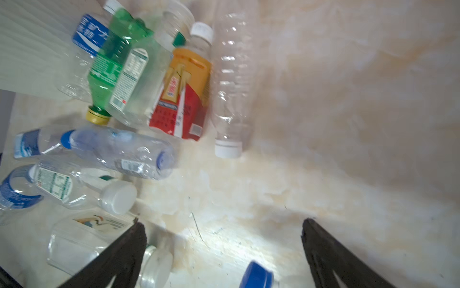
When listing objects in order starting from the image's right edge, does the yellow-capped green bottle at pixel (x=128, y=30) come before or after the gripper? -> After.
If you stood in front of the camera looking at it, would the yellow-capped green bottle at pixel (x=128, y=30) be on your right? -> Yes.
